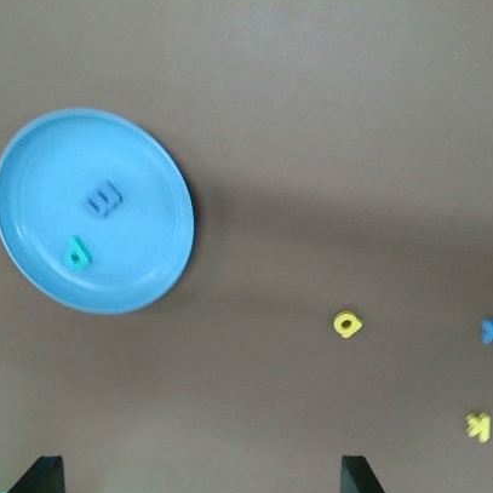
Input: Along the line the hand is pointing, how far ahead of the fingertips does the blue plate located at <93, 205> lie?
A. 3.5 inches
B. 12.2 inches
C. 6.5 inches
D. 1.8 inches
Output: B
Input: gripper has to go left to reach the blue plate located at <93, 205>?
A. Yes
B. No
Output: A
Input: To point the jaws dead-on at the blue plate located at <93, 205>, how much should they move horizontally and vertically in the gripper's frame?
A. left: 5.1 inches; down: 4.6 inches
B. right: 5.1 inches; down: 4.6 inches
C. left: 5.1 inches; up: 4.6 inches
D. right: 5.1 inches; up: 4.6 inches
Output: C
